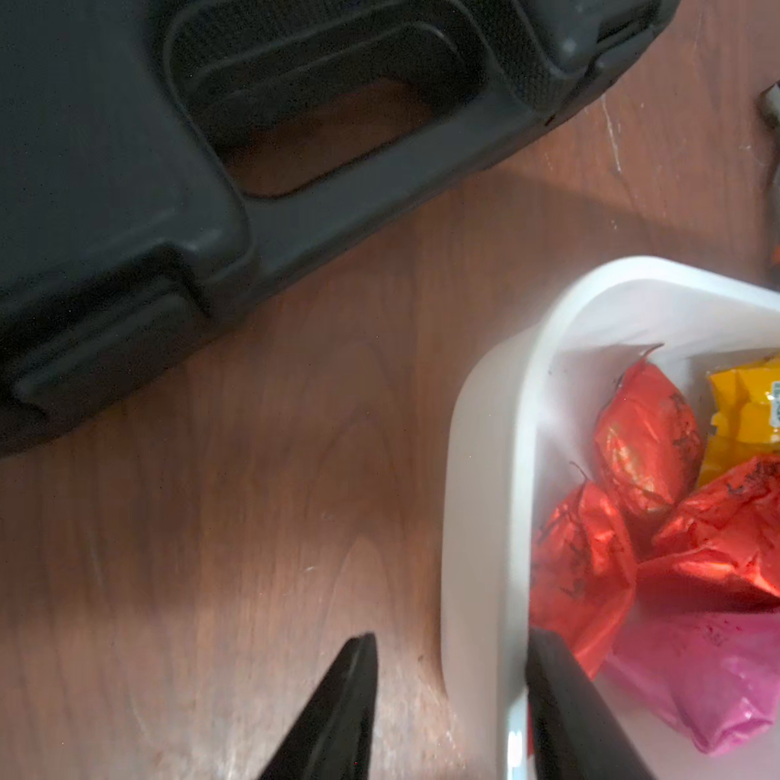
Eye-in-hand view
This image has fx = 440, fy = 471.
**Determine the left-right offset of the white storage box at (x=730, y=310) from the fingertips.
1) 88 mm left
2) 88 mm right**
2)

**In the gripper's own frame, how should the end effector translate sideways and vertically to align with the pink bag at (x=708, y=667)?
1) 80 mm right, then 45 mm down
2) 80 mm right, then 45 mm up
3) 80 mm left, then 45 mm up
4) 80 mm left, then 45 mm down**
1)

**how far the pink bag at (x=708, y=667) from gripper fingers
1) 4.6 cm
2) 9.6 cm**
2)

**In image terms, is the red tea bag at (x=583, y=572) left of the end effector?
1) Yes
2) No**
2)

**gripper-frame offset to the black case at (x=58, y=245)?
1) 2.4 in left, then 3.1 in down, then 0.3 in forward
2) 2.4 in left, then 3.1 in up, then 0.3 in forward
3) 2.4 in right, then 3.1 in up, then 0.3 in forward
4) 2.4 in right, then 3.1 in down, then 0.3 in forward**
2)

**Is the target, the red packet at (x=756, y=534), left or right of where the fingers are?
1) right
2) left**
1)

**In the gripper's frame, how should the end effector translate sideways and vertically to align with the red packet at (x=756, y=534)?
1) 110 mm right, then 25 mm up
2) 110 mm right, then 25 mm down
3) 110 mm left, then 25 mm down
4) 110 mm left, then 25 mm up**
2)

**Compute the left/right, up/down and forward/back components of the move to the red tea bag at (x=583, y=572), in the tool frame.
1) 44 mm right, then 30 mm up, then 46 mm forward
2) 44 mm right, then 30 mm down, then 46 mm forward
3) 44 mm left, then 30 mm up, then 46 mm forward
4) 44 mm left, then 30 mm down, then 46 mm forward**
2)

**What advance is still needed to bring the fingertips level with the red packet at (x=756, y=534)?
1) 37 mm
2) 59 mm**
2)

